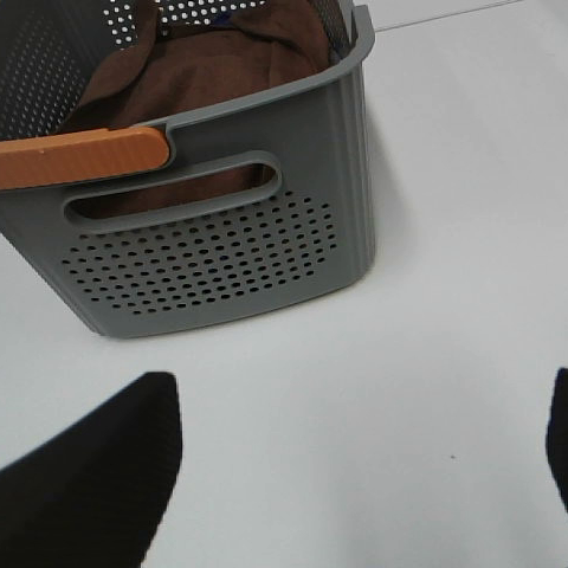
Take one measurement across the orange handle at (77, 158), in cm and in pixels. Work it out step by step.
Actual span: about 2.4 cm
Edges: (74, 133), (80, 181)
Span in the image = sqrt((80 - 74)^2 + (181 - 133)^2) = 48 px
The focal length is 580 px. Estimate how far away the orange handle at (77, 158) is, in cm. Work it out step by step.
Distance = focal length * actual span / span in the image = 580 * 2.4 / 48 = 29.0 cm
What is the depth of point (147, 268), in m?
0.371
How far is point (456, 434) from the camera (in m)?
0.370
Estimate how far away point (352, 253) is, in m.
0.420
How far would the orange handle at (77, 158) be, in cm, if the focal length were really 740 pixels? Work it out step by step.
Distance = focal length * actual span / span in the image = 740 * 2.4 / 48 = 37.0 cm
